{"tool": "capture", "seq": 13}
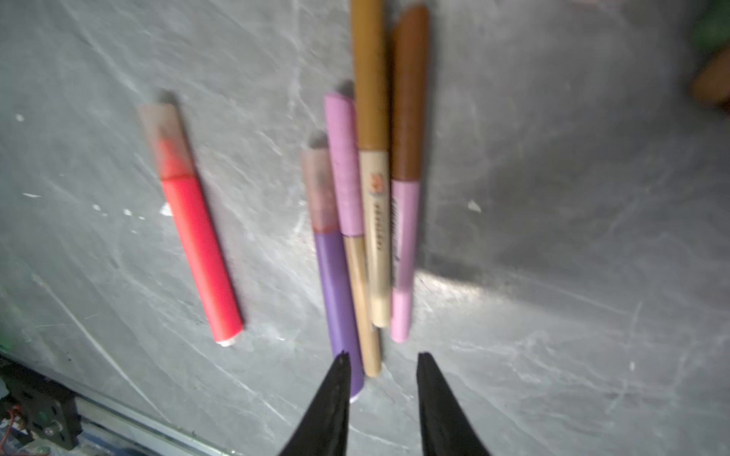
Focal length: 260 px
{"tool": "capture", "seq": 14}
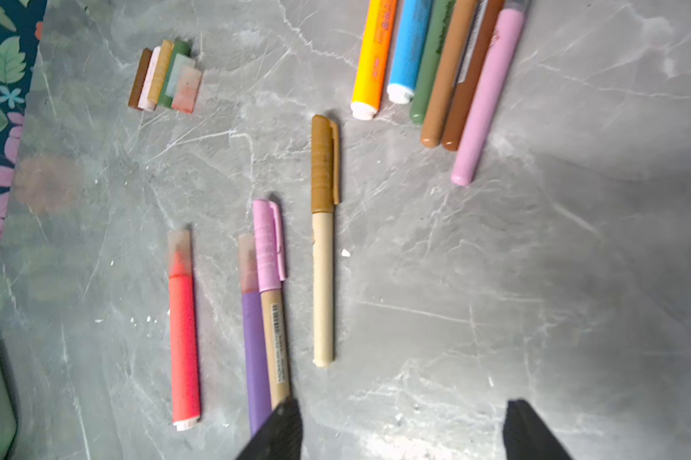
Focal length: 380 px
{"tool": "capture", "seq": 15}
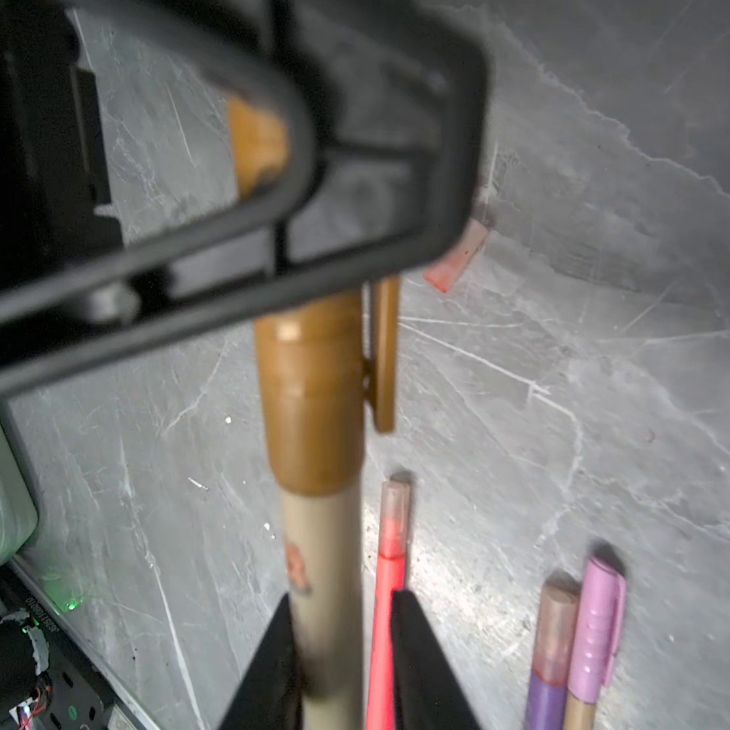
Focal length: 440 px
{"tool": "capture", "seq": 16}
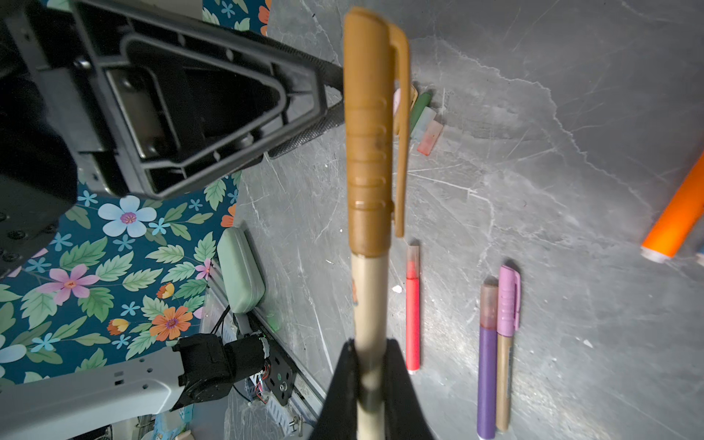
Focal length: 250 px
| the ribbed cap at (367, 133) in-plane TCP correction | right: 0.001m, up: 0.076m |
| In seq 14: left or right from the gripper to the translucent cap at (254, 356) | left |
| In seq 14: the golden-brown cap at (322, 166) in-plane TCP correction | left: 0.043m, up: 0.005m |
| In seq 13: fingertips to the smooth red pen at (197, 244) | 0.119m |
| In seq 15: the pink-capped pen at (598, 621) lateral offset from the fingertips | right: 0.112m |
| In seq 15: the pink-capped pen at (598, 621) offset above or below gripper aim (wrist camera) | down: 0.094m |
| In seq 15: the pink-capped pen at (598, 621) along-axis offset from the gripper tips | 0.061m |
